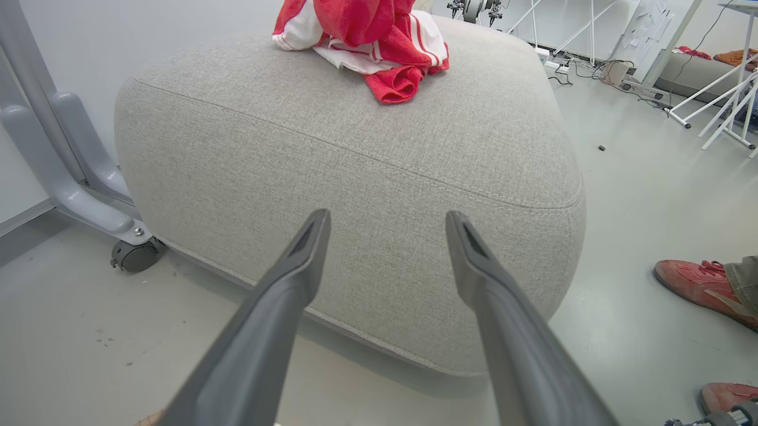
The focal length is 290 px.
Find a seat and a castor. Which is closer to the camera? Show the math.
Seat: at (355, 178), depth ≈ 24.3 cm
Castor: at (131, 255), depth ≈ 44.4 cm
Compare the depths: 24.3 < 44.4
Answer: seat
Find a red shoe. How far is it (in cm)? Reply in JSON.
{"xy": [699, 284], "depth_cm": 61.3}
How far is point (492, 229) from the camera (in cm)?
22.8
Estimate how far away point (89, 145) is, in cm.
47.9
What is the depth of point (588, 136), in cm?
130.2
